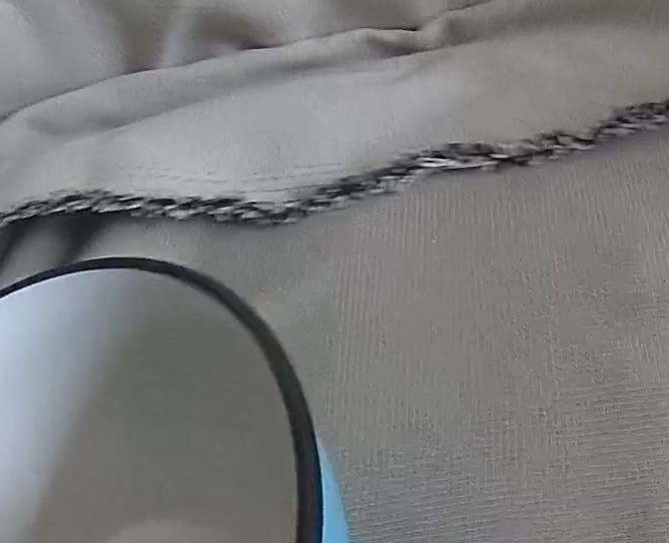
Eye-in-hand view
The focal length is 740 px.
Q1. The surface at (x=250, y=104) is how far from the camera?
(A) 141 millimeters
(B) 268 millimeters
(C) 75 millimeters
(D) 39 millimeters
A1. B

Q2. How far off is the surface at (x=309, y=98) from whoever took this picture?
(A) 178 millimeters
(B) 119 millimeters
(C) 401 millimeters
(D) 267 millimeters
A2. D

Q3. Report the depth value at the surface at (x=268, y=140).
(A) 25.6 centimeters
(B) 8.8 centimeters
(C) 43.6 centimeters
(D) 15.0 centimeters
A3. A

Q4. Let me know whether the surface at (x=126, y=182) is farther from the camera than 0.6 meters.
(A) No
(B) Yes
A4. A

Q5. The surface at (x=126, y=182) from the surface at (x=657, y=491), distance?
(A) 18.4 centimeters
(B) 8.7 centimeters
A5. A

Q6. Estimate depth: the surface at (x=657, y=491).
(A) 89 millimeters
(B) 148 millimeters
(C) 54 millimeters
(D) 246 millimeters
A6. B

